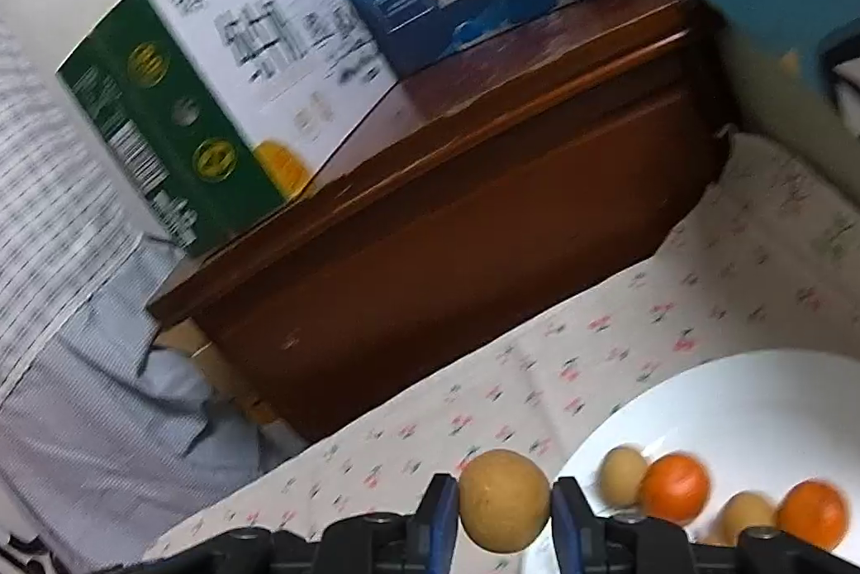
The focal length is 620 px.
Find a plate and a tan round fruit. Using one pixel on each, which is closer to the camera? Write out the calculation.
Plate: pixel (840, 402), depth ≈ 26.2 cm
Tan round fruit: pixel (505, 510), depth ≈ 14.2 cm
Compare the depths: 14.2 < 26.2
Closer: tan round fruit
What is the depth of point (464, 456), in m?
0.383
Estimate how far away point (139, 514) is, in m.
0.659
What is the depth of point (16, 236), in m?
0.533
